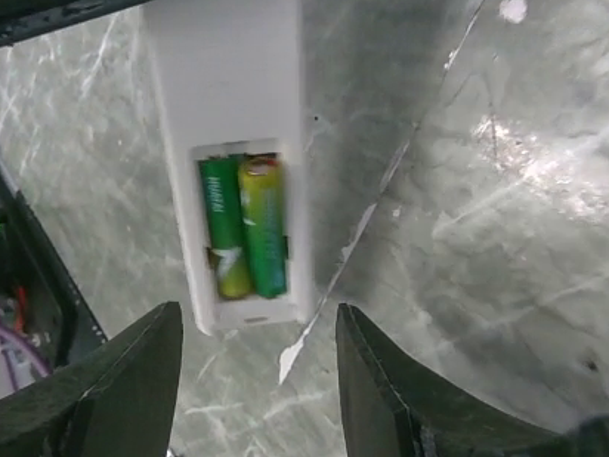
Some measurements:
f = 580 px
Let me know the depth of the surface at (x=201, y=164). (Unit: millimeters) 147 millimeters.
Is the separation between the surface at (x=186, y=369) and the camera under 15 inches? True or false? True.
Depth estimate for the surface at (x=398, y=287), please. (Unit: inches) 6.9 inches.
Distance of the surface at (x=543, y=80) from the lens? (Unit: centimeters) 13.7 centimeters.
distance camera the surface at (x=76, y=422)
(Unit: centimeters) 7.4 centimeters.
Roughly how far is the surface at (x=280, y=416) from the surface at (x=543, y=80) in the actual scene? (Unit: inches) 6.1 inches.
